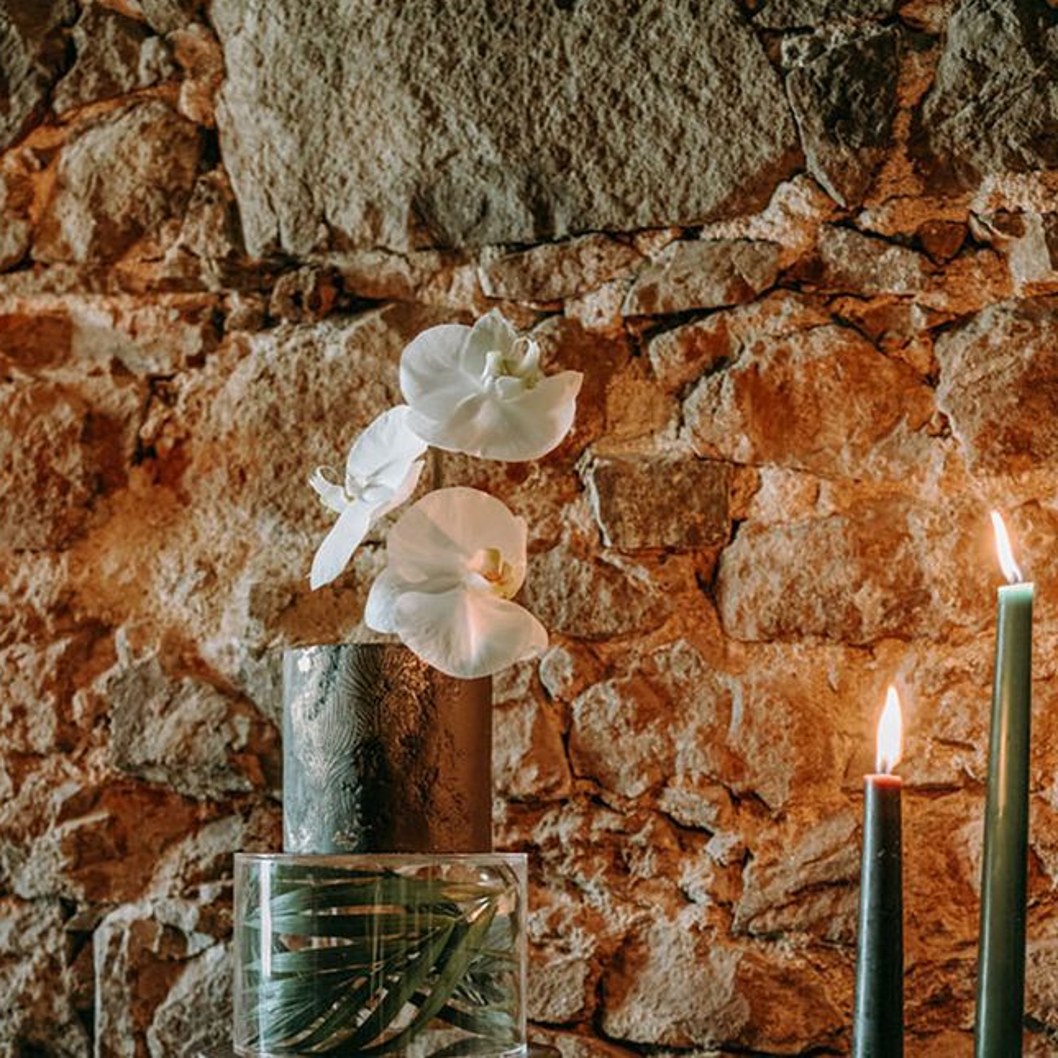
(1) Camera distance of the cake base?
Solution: 1.34 m
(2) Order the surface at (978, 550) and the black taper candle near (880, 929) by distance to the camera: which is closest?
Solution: The black taper candle near (880, 929)
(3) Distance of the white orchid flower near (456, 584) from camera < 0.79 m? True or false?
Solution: False
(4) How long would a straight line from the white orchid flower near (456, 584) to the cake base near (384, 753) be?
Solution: 0.10 m
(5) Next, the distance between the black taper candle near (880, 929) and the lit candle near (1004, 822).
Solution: 0.08 m
